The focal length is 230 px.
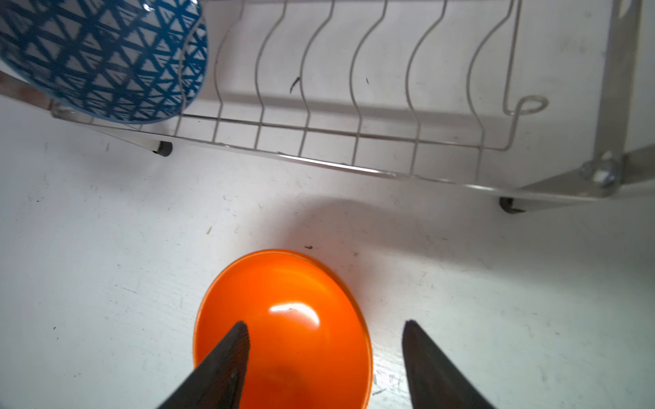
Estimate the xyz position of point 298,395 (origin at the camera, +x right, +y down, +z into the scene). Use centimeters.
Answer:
(-1.8, 12.0, 15.2)

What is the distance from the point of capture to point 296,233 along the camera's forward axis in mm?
195

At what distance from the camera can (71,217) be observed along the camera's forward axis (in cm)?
25.7

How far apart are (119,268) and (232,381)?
237 millimetres

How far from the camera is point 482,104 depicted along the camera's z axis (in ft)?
0.552

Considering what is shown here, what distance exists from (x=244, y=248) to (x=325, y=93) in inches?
5.73

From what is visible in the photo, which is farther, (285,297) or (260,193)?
(260,193)

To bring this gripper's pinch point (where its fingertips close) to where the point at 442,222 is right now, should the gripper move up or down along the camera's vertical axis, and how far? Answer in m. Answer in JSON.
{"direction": "up", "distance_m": 0.036}

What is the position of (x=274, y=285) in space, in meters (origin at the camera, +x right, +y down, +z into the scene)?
(-0.036, 0.054, 0.158)

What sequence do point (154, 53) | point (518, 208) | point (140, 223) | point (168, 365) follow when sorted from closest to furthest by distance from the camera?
point (518, 208)
point (154, 53)
point (168, 365)
point (140, 223)

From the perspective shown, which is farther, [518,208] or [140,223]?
[140,223]

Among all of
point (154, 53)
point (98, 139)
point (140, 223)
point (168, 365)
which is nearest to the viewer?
point (154, 53)

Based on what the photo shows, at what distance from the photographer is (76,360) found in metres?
0.239

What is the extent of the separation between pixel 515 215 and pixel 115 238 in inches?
14.28

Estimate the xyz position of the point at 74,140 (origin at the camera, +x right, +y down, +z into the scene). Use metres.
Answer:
(-0.291, -0.066, 0.265)

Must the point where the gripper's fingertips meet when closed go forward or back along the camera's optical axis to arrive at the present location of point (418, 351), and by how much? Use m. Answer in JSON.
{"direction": "back", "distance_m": 0.017}

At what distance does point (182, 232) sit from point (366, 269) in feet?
0.580

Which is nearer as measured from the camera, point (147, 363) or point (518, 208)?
point (518, 208)

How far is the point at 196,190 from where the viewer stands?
0.726 ft

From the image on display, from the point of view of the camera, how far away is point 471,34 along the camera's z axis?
17.3 centimetres

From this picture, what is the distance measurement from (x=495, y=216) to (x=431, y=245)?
4.8 centimetres

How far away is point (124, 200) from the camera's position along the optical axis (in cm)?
24.1

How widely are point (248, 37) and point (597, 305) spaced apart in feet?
1.086

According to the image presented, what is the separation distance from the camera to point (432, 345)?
77 millimetres

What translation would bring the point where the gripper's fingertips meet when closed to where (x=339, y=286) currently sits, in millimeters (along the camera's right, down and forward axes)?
(8, -5, 36)

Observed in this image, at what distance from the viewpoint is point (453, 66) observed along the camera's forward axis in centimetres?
17.4

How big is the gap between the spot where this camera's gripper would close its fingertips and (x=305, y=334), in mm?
73
